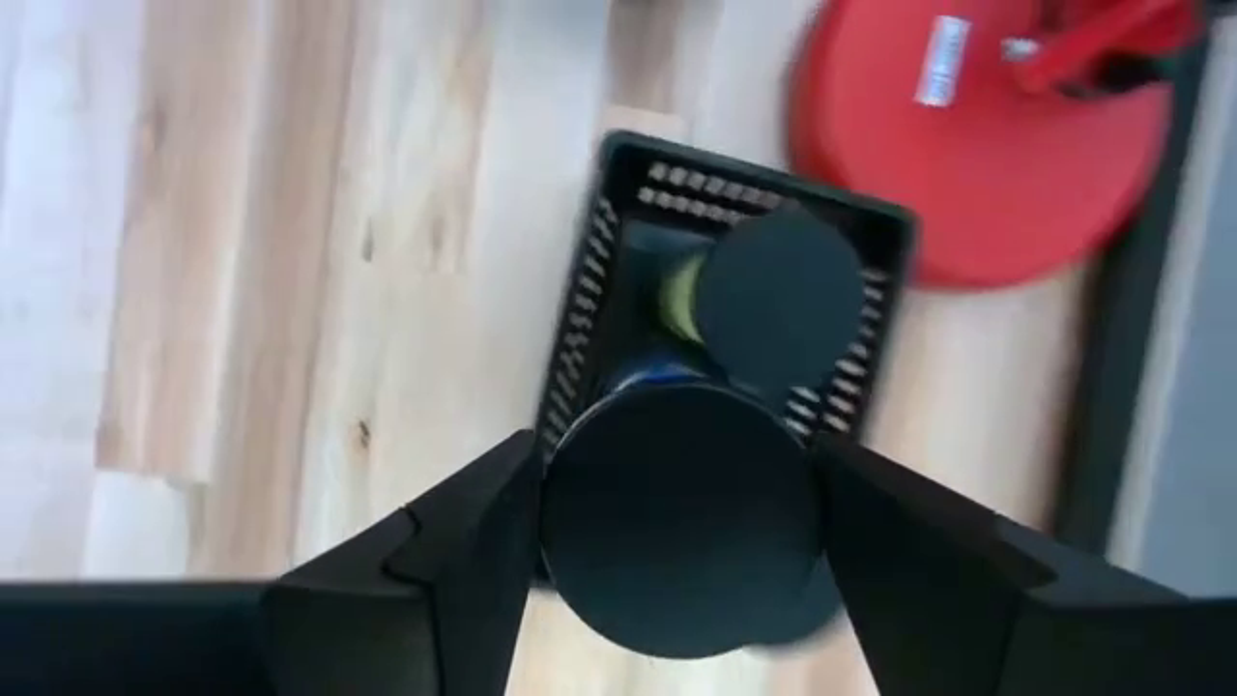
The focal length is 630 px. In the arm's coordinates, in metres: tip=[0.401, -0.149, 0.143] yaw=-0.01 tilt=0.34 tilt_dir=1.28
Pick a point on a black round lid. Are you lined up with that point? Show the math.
Black round lid: pixel (675, 521)
Spot straight below the gripper: (680, 459)
Error right in the picture ≈ -0.003 m
Error up in the picture ≈ -0.007 m
Picture right, in the arm's axes = (cos(yaw), sin(yaw)) = (cos(-0.01), sin(-0.01)) = (1.000, -0.010)
Picture up, in the arm's axes = (-sin(yaw), cos(yaw)) = (0.010, 1.000)
Move = error right · picture right + error up · picture up = -0.003 · (1.000, -0.010) + (-0.007) · (0.010, 1.000) = (-0.003, -0.007) m
Goal = tip + move = (0.401, -0.149) + (-0.003, -0.007) = (0.398, -0.156) m
Length of the move = √((-0.003)² + (-0.007)²) = 0.008 m
Lined up (within 0.02 m)? 0.008 < 0.02, so yes
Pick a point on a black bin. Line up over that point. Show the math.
Black bin: pixel (578, 331)
Spot straight below the gripper: (680, 459)
Error right in the picture ≈ -0.013 m
Error up in the picture ≈ 0.023 m
Picture right, in the arm's axes = (cos(yaw), sin(yaw)) = (cos(-0.01), sin(-0.01)) = (1.000, -0.010)
Picture up, in the arm's axes = (-sin(yaw), cos(yaw)) = (0.010, 1.000)
Move = error right · picture right + error up · picture up = -0.013 · (1.000, -0.010) + 0.023 · (0.010, 1.000) = (-0.013, 0.023) m
Goal = tip + move = (0.401, -0.149) + (-0.013, 0.023) = (0.388, -0.126) m
Length of the move = √((-0.013)² + 0.023²) = 0.026 m
Lined up to begin with (within 0.02 m)? 0.026 ≥ 0.02, so no
